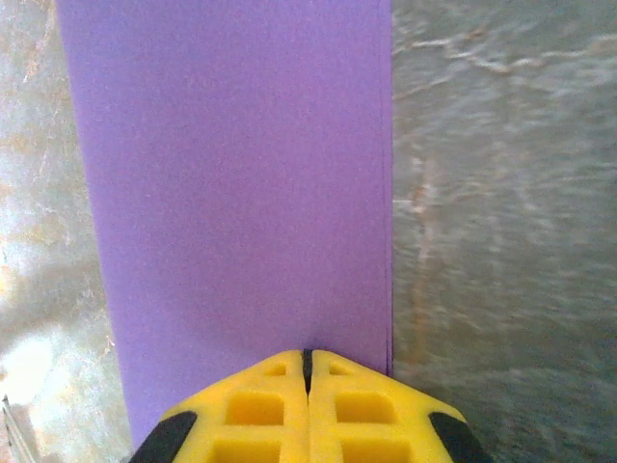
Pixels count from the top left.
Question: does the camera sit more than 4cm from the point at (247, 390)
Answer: Yes

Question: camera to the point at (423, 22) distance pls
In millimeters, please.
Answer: 64mm from the camera.

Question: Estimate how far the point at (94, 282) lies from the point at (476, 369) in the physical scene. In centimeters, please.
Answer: Roughly 19.5cm in a straight line.

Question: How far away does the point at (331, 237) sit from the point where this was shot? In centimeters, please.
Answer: It's about 8.1cm away.

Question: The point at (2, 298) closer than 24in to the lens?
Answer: Yes

